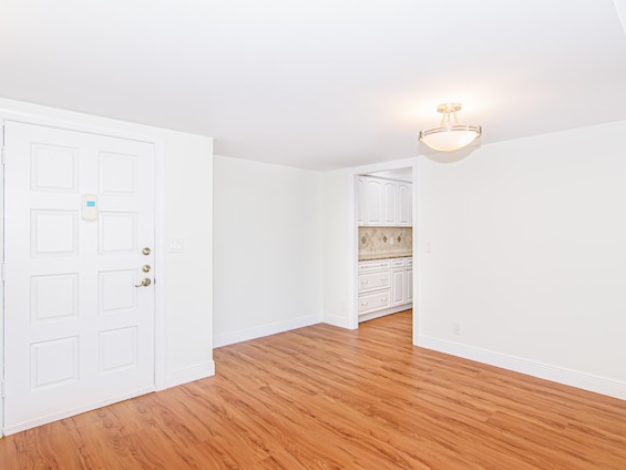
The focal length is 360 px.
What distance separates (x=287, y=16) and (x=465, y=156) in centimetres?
295

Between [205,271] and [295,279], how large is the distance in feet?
6.19

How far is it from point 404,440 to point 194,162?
2.89m

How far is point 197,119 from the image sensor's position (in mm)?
2921

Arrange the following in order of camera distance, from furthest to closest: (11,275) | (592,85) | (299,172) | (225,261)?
(299,172) → (225,261) → (11,275) → (592,85)

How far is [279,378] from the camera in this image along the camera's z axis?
3405mm

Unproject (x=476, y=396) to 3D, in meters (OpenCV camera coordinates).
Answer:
(1.38, 1.35, 2.96)

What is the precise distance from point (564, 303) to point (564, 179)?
113 cm

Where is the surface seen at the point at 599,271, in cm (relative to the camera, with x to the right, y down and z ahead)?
(245, 31, 297)

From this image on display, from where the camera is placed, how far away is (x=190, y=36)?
1675mm

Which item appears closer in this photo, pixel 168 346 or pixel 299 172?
pixel 168 346

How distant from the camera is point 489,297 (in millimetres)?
3686

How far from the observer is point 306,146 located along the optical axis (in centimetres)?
382

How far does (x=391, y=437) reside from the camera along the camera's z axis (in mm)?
2409

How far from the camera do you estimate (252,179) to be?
15.3ft

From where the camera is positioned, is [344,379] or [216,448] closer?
[216,448]

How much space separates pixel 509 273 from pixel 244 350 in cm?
302

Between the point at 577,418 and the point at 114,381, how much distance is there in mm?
3602

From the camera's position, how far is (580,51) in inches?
69.3

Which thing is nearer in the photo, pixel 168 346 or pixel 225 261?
pixel 168 346

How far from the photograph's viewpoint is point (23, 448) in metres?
2.39

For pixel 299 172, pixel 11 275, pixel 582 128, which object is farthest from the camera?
pixel 299 172

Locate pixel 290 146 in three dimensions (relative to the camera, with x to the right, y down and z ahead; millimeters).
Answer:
(-233, -941, 3834)
